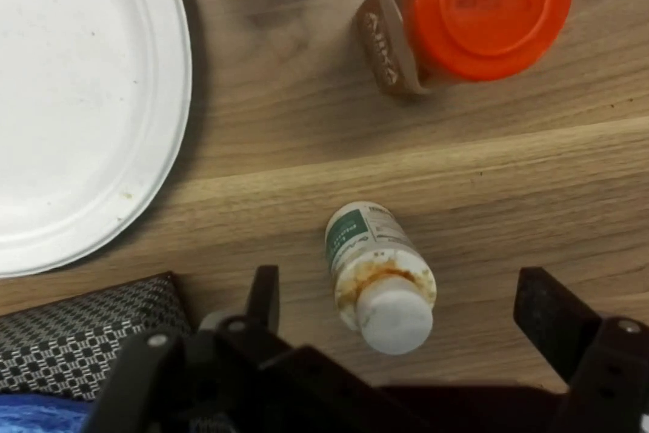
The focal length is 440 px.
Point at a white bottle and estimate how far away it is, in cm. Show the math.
Location: (379, 268)
Endpoints: (337, 307), (416, 251)
Apparent span = √((416 − 337)² + (307 − 251)²) = 97 px
Real span ≈ 3.9 cm
Depth = focal length × real span / apparent span = 440 × 3.9 / 97 = 17.7 cm
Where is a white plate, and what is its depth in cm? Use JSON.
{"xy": [59, 74], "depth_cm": 22.0}
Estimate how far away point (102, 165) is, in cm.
23.0
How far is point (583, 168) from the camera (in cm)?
24.5
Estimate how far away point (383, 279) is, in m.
0.172
